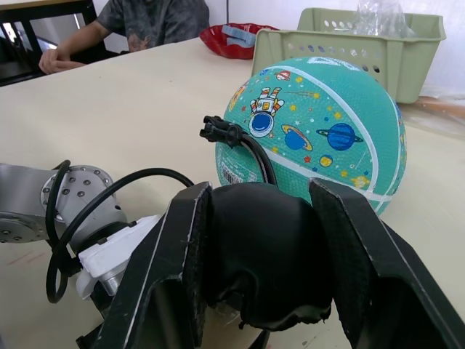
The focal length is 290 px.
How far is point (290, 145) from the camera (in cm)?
21.1
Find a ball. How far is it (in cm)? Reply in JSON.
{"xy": [323, 120], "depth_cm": 20.7}
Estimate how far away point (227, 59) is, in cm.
74.1
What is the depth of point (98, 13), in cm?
131.8
